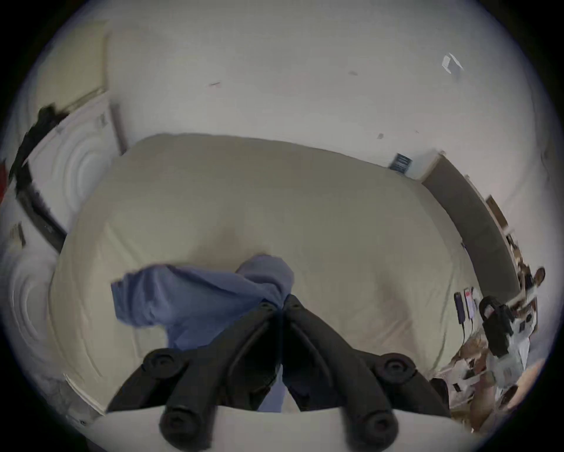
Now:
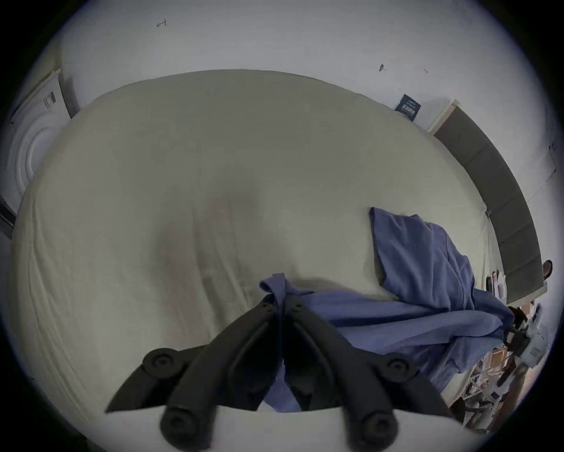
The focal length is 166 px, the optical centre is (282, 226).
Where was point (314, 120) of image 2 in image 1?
[335, 207]
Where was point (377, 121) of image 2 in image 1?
[372, 193]
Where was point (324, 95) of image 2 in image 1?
[338, 176]
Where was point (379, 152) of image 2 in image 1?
[370, 224]
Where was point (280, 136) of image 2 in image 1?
[320, 224]
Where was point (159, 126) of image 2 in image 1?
[249, 208]
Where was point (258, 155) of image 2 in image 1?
[313, 237]
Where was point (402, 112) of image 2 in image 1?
[394, 169]
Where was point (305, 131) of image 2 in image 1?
[331, 218]
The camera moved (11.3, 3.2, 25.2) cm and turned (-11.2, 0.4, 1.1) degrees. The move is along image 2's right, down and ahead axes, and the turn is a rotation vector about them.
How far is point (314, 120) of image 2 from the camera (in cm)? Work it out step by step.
Same point in image 1: (335, 207)
Lens distortion: too large to triangulate
Depth ≈ 28.3 cm
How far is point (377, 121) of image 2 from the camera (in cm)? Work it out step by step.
Same point in image 1: (372, 193)
Lens distortion: too large to triangulate
Depth ≈ 39.0 cm
